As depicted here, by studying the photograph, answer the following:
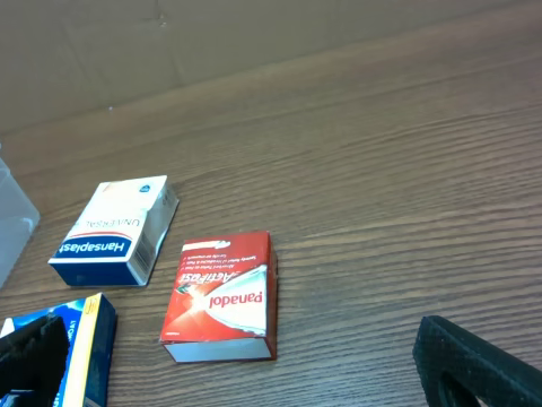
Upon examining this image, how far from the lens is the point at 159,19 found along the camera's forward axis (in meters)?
0.525

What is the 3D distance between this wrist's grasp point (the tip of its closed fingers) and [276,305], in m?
0.180

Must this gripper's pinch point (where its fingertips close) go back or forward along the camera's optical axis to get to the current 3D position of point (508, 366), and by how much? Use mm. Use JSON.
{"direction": "back", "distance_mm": 25}

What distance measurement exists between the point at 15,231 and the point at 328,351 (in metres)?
0.331

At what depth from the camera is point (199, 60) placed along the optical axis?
1.869 ft

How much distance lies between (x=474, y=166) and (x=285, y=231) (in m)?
0.177

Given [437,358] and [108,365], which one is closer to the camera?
[437,358]

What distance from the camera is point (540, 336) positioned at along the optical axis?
22.7 cm

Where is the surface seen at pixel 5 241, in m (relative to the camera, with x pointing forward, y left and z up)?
(0.341, 0.266, -0.038)

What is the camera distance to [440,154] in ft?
1.174

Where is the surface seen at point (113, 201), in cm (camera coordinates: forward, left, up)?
(33.6, 15.0, 0.2)

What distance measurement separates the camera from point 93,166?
465 millimetres

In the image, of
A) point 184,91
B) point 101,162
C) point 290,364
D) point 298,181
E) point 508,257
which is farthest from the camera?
point 184,91

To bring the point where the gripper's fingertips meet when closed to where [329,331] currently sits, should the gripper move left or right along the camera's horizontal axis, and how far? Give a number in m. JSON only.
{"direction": "right", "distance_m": 0.047}

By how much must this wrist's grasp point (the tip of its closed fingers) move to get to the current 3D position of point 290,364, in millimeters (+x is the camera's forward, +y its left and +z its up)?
(143, -22, -69)

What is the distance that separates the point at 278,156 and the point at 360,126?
9.9cm

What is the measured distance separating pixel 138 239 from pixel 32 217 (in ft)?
0.596

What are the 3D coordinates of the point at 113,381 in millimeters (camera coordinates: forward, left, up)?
(247, 111, -125)

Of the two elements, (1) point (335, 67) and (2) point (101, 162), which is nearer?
(2) point (101, 162)

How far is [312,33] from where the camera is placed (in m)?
0.561

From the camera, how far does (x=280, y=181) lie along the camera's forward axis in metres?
0.372

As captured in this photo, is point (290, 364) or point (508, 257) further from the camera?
point (508, 257)

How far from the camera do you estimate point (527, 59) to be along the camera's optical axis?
17.71 inches

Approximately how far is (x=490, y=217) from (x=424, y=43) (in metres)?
0.338

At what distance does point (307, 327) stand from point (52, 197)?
357 millimetres

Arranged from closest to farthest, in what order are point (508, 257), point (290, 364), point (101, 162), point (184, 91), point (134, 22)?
point (290, 364) < point (508, 257) < point (101, 162) < point (134, 22) < point (184, 91)

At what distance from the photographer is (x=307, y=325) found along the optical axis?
0.256 metres
